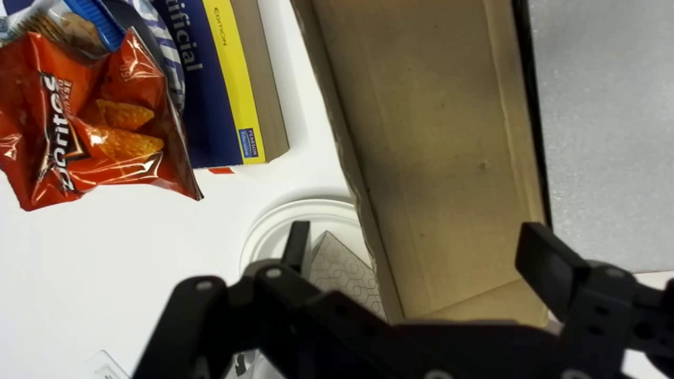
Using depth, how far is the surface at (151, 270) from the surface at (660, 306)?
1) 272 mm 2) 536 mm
2

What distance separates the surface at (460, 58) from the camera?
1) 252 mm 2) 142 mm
1

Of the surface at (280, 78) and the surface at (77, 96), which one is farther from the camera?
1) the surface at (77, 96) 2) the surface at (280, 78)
2

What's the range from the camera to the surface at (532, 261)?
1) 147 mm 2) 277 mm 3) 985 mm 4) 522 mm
1

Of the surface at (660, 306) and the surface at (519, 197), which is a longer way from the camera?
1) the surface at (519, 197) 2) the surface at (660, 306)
1

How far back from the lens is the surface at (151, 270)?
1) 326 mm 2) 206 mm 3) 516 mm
3

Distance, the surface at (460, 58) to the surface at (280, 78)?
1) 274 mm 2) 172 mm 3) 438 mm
2

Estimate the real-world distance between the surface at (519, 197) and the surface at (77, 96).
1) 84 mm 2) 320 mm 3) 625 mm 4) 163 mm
2

